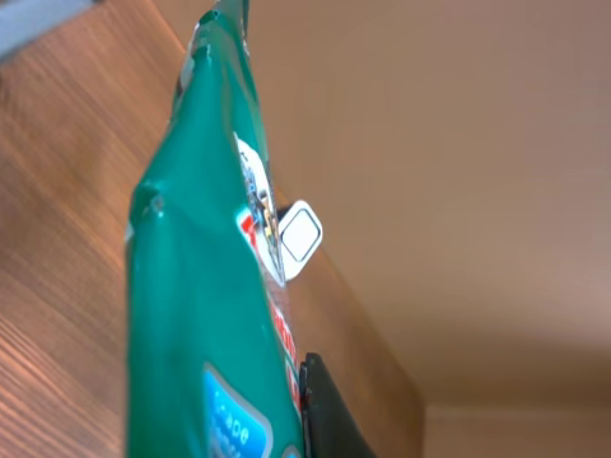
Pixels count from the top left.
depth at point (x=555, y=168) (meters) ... 0.65
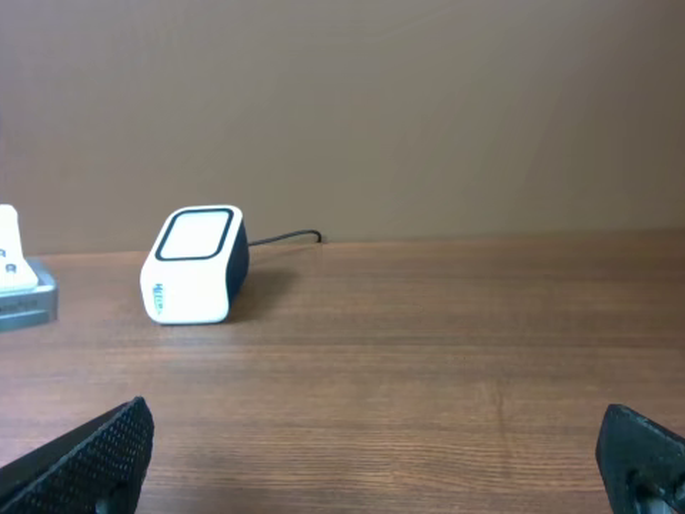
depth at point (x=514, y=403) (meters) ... 0.34
